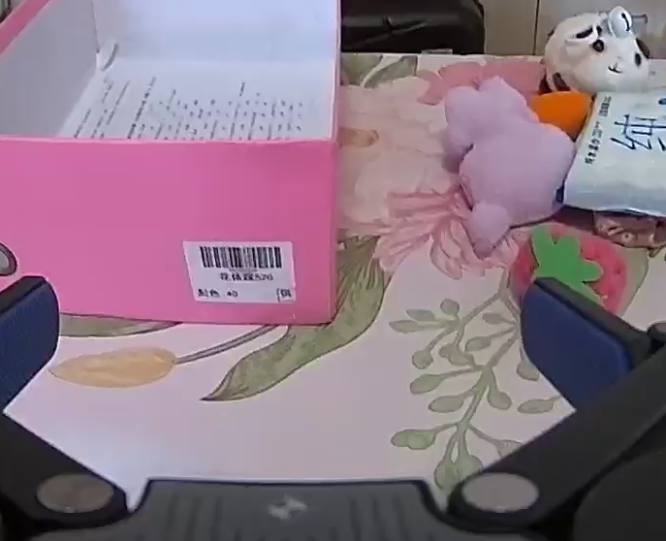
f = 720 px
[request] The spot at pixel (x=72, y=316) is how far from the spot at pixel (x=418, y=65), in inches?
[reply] 13.7
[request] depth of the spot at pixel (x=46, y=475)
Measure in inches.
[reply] 2.5
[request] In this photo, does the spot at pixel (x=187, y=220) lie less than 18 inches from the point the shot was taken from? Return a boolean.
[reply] True
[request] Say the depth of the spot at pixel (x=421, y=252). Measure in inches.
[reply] 15.8
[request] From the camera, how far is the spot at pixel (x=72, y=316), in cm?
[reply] 36.0
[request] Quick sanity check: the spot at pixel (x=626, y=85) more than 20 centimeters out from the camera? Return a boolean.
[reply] True
